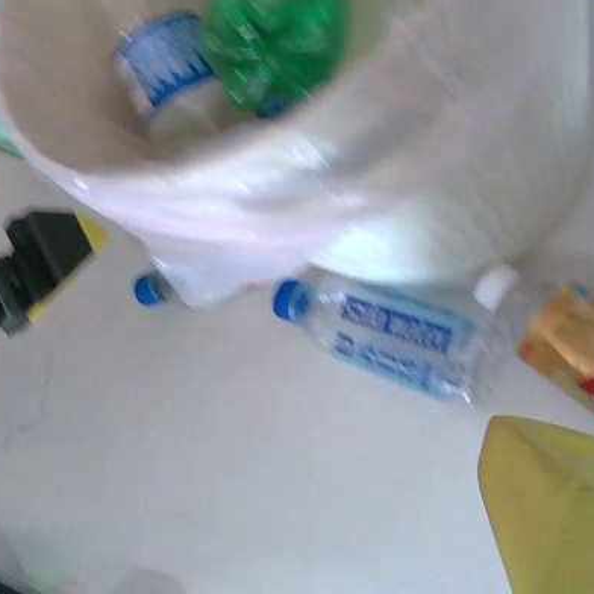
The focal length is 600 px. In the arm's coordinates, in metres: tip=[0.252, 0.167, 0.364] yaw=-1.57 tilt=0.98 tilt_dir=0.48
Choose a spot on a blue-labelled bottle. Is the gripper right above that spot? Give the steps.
Blue-labelled bottle: at (397, 338)
Spot straight below the gripper: (544, 452)
Gap right in the image ≈ -0.067 m
Gap up in the image ≈ 0.067 m
Image right, in the arm's axes = (cos(yaw), sin(yaw)) = (cos(-1.57), sin(-1.57)) = (0.001, -1.000)
Image up, in the arm's axes = (-sin(yaw), cos(yaw)) = (1.000, 0.001)
Move = gap right × image right + gap up × image up = -0.067 × (0.001, -1.000) + 0.067 × (1.000, 0.001) = (0.067, 0.067) m
Goal = tip + move = (0.252, 0.167) + (0.067, 0.067) = (0.319, 0.234) m
Length of the move = √(0.067² + 0.067²) = 0.095 m
Lined up (within 0.02 m)? 0.095 ≥ 0.02, so no
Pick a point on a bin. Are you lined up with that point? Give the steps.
Bin: at (450, 156)
Spot straight below the gripper: (544, 452)
Gap right in the image ≈ 0.016 m (measured parallel to the ground, though from here the point appears left of the landing spot)
Gap up in the image ≈ 0.093 m
Image right, in the arm's axes = (cos(yaw), sin(yaw)) = (cos(-1.57), sin(-1.57)) = (0.001, -1.000)
Image up, in the arm's axes = (-sin(yaw), cos(yaw)) = (1.000, 0.001)
Move = gap right × image right + gap up × image up = 0.016 × (0.001, -1.000) + 0.093 × (1.000, 0.001) = (0.093, -0.016) m
Goal = tip + move = (0.252, 0.167) + (0.093, -0.016) = (0.345, 0.151) m
Length of the move = √(0.093² + (-0.016)²) = 0.094 m
Lined up (within 0.02 m)? 0.094 ≥ 0.02, so no
